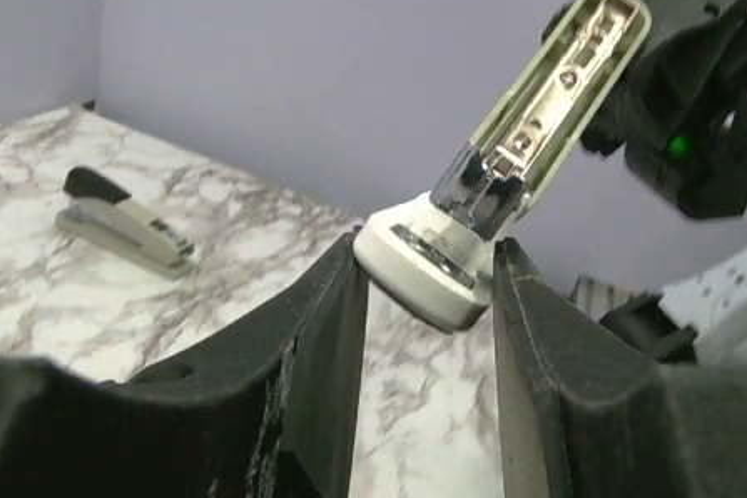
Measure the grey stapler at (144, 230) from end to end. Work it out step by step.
Actual size ≈ 14.2 cm
Edge pixels: (67, 194), (193, 253)
Apparent size = √((193 − 67)² + (253 − 194)²) = 139 px
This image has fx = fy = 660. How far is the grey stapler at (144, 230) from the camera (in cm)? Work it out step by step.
Distance = focal length × actual size ÷ apparent size = 660 × 14.2 ÷ 139 = 67.4 cm
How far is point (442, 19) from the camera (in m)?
0.818
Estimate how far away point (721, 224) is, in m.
0.824
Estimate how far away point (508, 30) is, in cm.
80.3
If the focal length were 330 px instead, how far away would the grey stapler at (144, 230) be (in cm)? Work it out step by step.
Distance = focal length × actual size ÷ apparent size = 330 × 14.2 ÷ 139 = 33.7 cm
